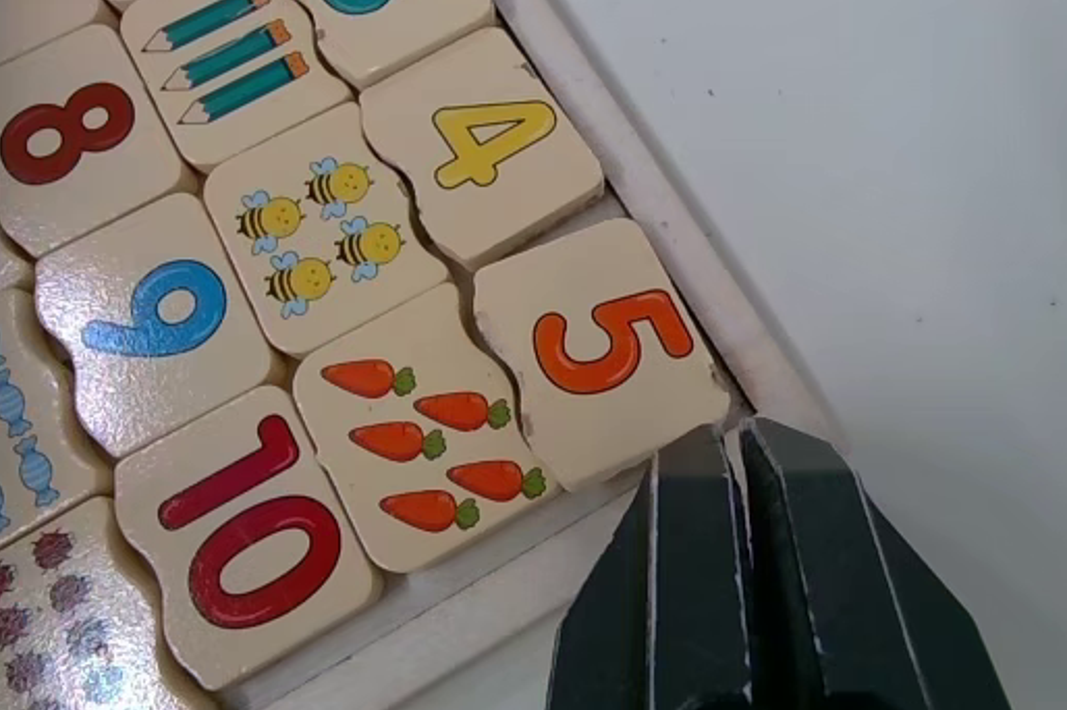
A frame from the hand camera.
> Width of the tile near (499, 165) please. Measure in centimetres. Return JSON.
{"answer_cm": 2.5}
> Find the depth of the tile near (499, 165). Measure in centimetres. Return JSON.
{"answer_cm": 12.3}
